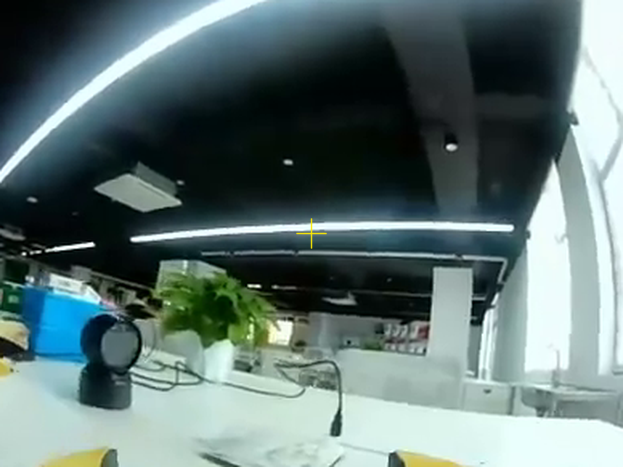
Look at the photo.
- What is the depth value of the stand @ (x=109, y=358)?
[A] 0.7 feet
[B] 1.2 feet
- [B]
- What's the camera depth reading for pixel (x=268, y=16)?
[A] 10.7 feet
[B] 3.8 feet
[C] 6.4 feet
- [C]
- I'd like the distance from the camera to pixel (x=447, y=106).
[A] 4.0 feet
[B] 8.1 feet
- [B]
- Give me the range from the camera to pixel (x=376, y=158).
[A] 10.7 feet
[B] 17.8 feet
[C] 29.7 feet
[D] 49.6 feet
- [A]
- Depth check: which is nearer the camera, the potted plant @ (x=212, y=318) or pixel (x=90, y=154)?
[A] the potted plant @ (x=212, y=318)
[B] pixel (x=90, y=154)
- [A]
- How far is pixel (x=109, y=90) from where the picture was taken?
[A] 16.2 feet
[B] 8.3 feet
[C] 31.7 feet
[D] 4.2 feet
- [B]
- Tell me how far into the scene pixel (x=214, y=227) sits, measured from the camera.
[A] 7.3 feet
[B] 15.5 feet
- [B]
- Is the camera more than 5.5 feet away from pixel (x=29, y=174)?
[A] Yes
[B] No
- [A]
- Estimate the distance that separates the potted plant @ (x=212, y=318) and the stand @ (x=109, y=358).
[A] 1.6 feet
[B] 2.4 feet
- [A]
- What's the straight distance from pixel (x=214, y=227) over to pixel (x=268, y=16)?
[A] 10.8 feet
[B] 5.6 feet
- [A]
